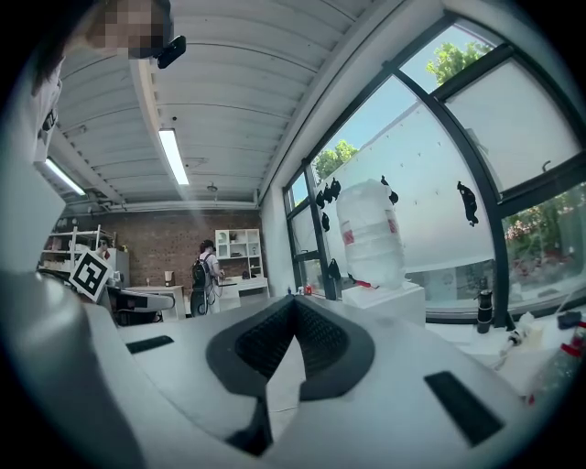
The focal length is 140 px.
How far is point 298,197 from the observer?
2620 millimetres

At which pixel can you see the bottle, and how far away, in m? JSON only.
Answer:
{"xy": [371, 233], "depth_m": 0.505}

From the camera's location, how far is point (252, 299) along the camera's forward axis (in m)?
2.991

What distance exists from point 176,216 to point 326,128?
379.2 centimetres

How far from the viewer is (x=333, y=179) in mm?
1661

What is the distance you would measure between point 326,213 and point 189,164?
2.617m

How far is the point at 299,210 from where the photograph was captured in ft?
7.881

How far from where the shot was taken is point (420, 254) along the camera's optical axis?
815 mm

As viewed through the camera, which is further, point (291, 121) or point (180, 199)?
point (180, 199)

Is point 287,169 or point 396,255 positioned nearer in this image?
point 396,255

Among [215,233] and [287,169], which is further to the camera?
[215,233]

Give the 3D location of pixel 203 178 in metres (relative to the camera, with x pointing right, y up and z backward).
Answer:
(-1.979, 1.102, -2.569)

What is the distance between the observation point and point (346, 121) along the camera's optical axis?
4.559 feet

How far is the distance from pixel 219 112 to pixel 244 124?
40.1 centimetres

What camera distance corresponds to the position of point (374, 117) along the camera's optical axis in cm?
105.0

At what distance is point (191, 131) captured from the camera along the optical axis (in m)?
1.487

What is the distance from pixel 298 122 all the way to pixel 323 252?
1.785 metres

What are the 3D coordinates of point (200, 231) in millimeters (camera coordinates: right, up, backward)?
(-2343, -51, -3045)
